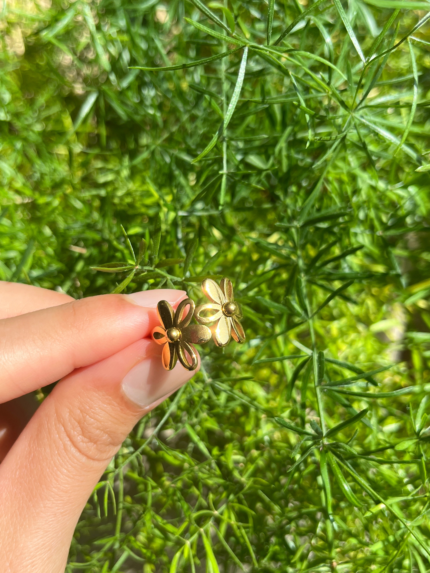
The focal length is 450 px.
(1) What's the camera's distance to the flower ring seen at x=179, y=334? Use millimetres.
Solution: Approximately 98 mm.
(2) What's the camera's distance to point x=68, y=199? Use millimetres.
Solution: Approximately 138 mm.
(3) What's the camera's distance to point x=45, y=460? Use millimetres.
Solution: Approximately 104 mm.
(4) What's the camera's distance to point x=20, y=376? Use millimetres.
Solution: Approximately 107 mm.
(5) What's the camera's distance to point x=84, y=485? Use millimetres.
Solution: Approximately 107 mm.
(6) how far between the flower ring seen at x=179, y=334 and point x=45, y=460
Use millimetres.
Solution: approx 44 mm
